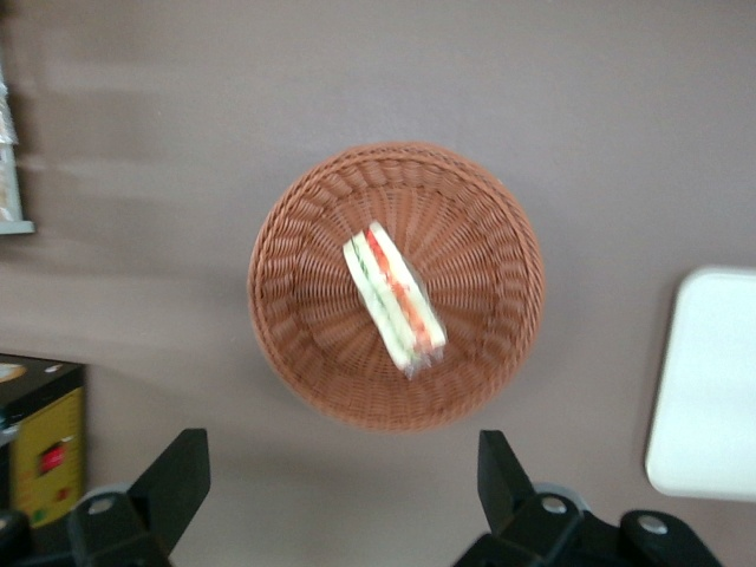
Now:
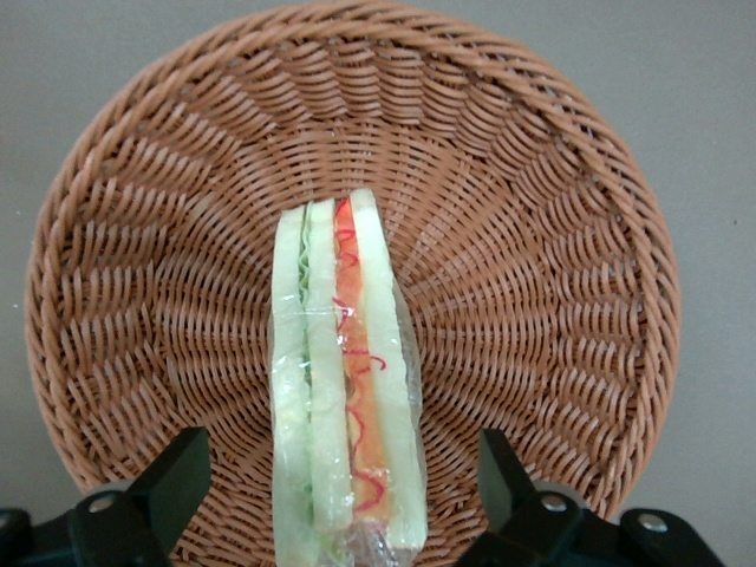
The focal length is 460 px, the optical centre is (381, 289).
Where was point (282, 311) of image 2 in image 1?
[361, 285]
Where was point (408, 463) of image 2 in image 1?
[428, 317]
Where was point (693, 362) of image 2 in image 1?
[567, 238]
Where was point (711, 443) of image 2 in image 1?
[595, 275]
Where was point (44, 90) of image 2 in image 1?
[214, 234]
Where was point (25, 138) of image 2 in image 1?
[212, 259]
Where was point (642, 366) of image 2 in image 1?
[523, 251]
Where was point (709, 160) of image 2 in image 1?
[530, 140]
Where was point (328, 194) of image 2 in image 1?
[359, 230]
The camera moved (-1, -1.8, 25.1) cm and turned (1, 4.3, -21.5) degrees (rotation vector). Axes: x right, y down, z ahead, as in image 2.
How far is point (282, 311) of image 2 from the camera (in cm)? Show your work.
In image 1: (361, 285)
Lens distortion: small
With the camera's turn undone = (361, 285) rotated by (-1, -4.3, 21.5) degrees = (328, 279)
Parallax in x = 328 - 282 = 46 px
Pixels from centre = 328 - 381 = -53 px
Depth = (focal length · move right - pixels from centre · move ahead) / parallax = (460 · (-1) - (-53) · 25.1) / 46 = (-460 - (-1330.3)) / 46 = 870.3 / 46 = 18.9 cm
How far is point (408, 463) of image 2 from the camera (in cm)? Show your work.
In image 1: (428, 317)
Lens distortion: small
With the camera's turn undone = (428, 317) rotated by (-1, -4.3, 21.5) degrees = (379, 334)
Parallax in y = 334 - 463 = -129 px
Pixels from centre = 334 - 289 = 45 px
Depth = (focal length · move down - pixels from centre · move ahead) / parallax = (460 · (-1.8) - 45 · 25.1) / (-129) = (-828 - 1129.5) / (-129) = -1957.5 / (-129) = 15.2 cm
